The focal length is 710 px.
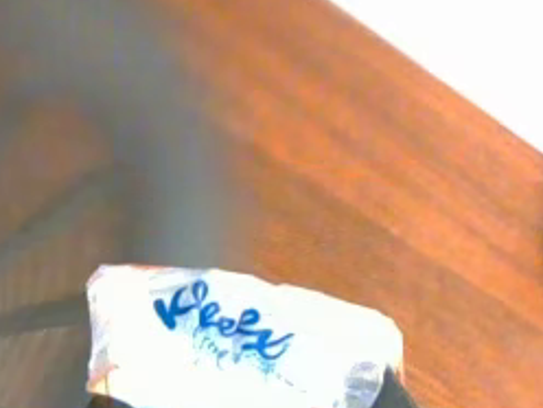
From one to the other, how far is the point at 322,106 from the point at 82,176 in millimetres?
191

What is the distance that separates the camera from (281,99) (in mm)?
524

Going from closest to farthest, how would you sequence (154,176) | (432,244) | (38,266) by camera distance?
(38,266)
(154,176)
(432,244)

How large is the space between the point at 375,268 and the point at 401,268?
23mm

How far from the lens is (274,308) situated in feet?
0.287

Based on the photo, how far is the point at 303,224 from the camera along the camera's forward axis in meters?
0.509

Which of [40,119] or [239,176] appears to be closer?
[40,119]

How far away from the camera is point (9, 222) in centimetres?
42.3

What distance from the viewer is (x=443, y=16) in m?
0.541

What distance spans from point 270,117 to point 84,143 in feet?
0.451

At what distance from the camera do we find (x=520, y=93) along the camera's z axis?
0.585 metres

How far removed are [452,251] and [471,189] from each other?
58 millimetres

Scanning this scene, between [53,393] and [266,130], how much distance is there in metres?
0.224

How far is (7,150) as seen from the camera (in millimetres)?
431

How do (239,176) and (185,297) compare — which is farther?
(239,176)

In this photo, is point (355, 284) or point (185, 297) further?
point (355, 284)

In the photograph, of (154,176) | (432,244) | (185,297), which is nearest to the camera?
(185,297)

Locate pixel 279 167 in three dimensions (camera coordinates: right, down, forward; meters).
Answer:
(0.005, -0.027, 0.511)

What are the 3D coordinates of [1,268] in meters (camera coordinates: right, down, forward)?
(-0.157, 0.037, 0.414)

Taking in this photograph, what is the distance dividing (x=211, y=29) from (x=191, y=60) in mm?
31

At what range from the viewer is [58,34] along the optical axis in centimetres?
46.1

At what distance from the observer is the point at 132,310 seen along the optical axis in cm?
8.9

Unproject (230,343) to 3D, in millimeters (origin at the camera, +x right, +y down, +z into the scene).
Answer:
(-5, 16, 84)
